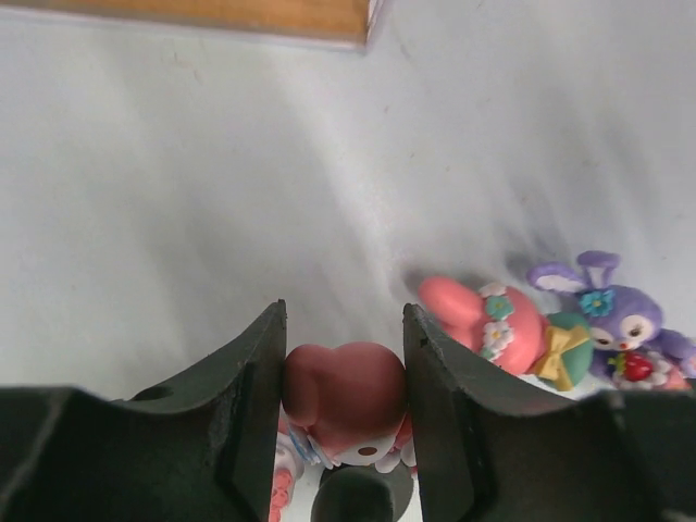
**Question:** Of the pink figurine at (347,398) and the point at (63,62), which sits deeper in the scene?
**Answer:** The point at (63,62) lies farther out.

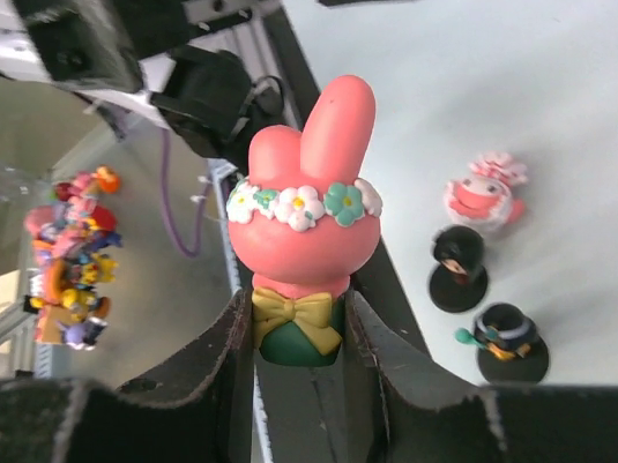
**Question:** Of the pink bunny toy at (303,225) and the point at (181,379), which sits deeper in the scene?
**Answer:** The pink bunny toy at (303,225) lies farther out.

